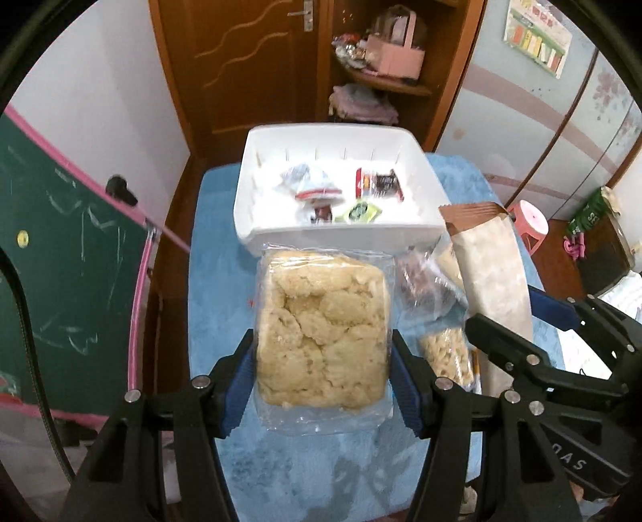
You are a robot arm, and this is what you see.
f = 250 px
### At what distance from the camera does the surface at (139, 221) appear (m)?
From the look of it, the surface at (139, 221) is 0.51 m from the camera.

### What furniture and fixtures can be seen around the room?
There is a wooden door, a shelf, a green chalkboard with a pink frame, and a small pink and white stool.

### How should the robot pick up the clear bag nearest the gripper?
Grip it gently and support it from below so that the food inside doesn't get crushed.

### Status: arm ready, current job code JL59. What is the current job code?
The current job code is JL59.

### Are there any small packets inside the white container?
Yes, there are a few.

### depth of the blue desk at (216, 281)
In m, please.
The z-distance from the camera to the blue desk at (216, 281) is 0.35 m.

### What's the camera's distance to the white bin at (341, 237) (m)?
In this image, the depth of the white bin at (341, 237) is roughly 0.33 m.

